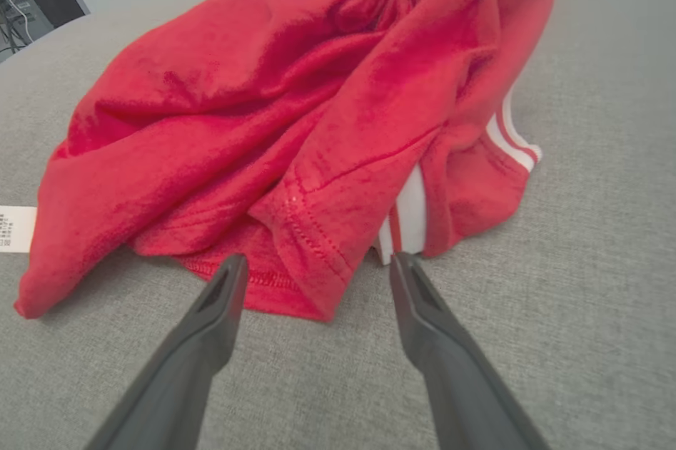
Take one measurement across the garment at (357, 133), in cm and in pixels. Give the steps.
True span ≈ 22.0 cm
Edge pixels: (68, 130), (520, 135)
Span in pixels = √((520 - 68)² + (135 - 130)²) = 452 px
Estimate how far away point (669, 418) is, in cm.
10.3
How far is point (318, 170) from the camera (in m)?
0.110
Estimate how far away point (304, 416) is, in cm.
13.0
